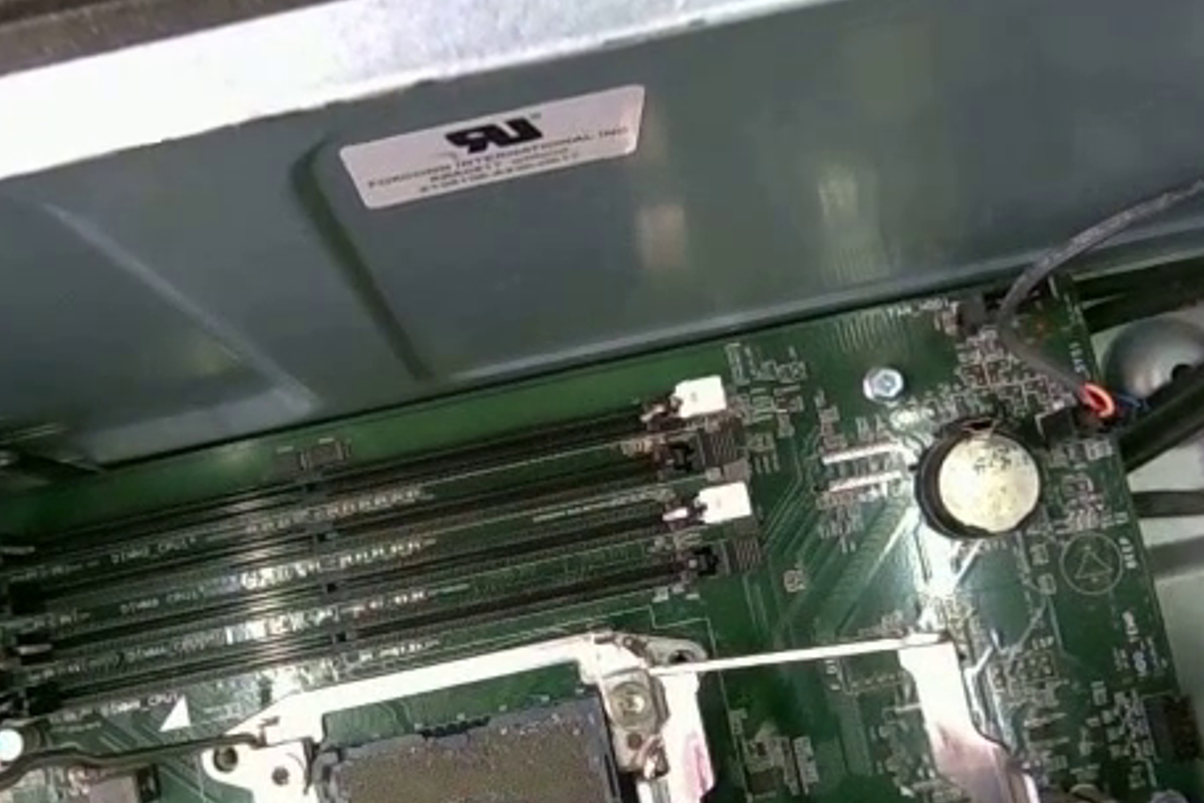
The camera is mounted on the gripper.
[request] How wide does the hand have to open to take the coin battery at pixel 970,484? (in centimetres) Just the number.
[reply] 2.4
